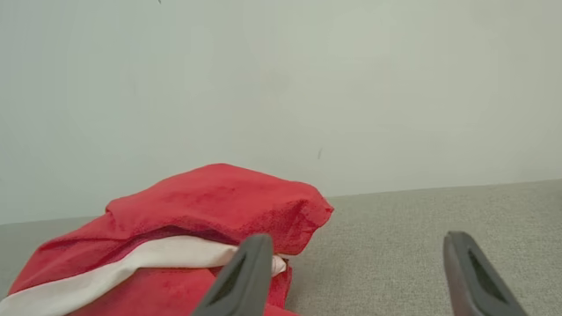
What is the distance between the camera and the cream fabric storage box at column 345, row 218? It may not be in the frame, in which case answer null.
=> null
